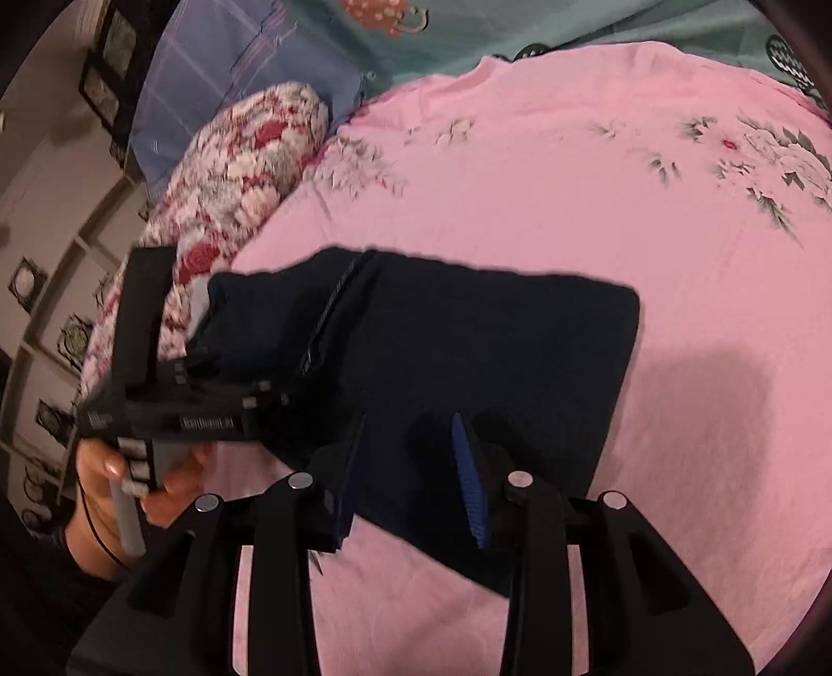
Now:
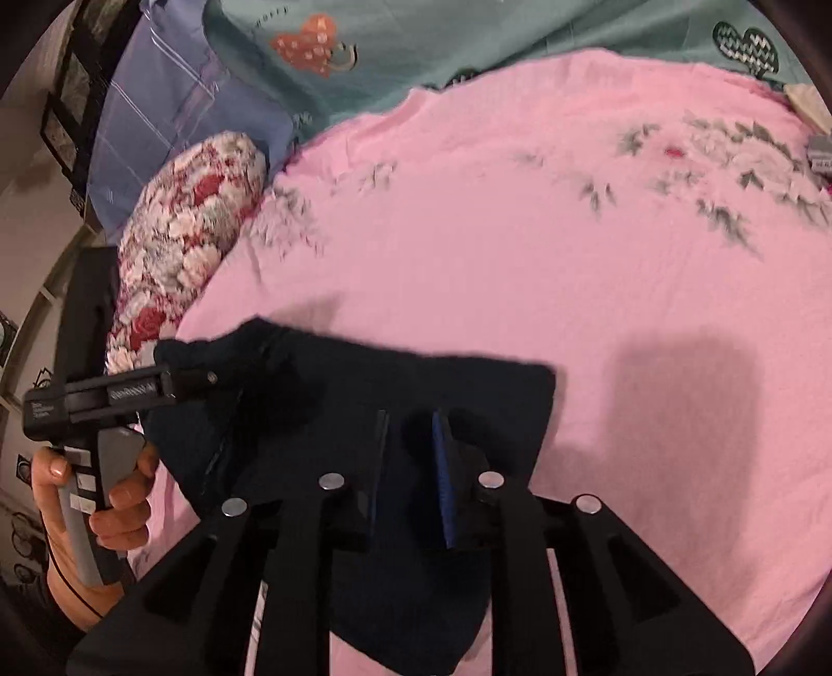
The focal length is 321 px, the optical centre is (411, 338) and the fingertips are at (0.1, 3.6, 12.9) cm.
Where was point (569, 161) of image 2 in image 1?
[638, 138]
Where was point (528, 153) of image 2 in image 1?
[601, 126]
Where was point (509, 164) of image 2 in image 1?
[584, 133]
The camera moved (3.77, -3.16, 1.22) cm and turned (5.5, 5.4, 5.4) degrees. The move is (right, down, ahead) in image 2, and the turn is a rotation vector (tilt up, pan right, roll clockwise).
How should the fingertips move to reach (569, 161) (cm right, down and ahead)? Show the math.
Match in image 1: (638, 138)
Lens distortion: too large to triangulate
Depth by eye ≈ 22.1 cm
Right of the camera ≈ 13.5 cm
Down from the camera ≈ -15.3 cm
Offset = (right, down, depth) - fingertips = (13.5, -15.3, 22.1) - (0.1, 3.6, 12.9) = (13.4, -18.9, 9.2) cm
Is that point where the fingertips would close? no
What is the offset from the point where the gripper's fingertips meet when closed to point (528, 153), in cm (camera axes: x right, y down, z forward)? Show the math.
Match in image 1: (601, 126)
Lens distortion: too large to triangulate
Depth by eye ≈ 24.9 cm
Right of the camera ≈ 10.9 cm
Down from the camera ≈ -17.3 cm
Offset = (right, down, depth) - fingertips = (10.9, -17.3, 24.9) - (0.1, 3.6, 12.9) = (10.8, -20.9, 12.0) cm
Is that point where the fingertips would close? no
